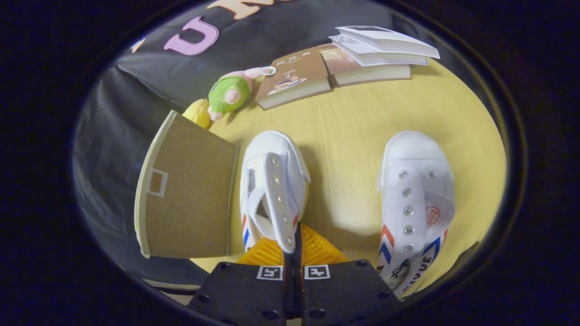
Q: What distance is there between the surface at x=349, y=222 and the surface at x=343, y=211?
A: ~1.8 cm
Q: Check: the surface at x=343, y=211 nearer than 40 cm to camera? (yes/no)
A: yes
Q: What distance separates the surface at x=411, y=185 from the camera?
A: Roughly 10.6 cm.
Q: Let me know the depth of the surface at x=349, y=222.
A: Looks like 16.5 cm.
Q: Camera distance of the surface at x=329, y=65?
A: The depth is 23.5 cm.
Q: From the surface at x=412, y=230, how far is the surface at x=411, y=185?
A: Close to 4.8 cm.
